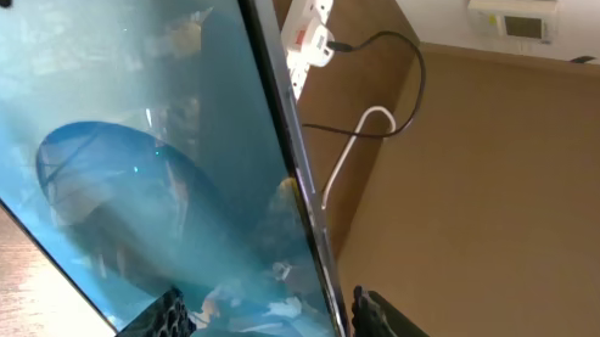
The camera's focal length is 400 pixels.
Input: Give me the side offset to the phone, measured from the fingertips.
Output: 3.1 cm left
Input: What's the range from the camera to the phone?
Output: 6.8 cm
